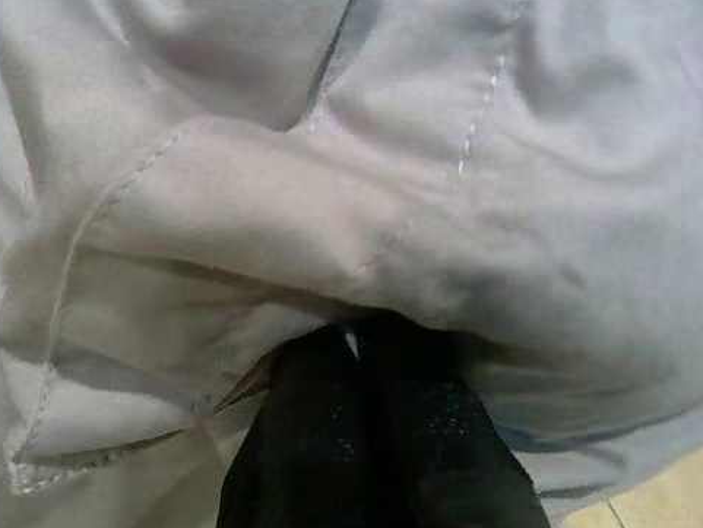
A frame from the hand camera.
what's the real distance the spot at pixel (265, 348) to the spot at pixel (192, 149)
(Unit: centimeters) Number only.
2.8
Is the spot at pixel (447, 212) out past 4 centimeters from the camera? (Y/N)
Y
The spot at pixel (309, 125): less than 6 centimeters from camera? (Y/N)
N
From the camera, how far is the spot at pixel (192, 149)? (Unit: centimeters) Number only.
7.1
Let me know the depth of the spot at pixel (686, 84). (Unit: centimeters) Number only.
9.3
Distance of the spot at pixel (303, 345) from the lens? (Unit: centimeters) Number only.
7.4
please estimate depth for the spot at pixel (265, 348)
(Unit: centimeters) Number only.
8.0
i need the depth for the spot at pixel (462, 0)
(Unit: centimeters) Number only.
9.1
